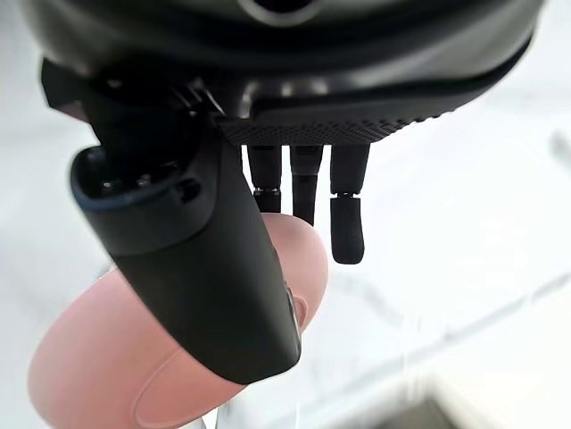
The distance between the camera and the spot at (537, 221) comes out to 45.9cm.
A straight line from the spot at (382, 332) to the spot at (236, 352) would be 46.8cm long.
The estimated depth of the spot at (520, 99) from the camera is 51.5cm.
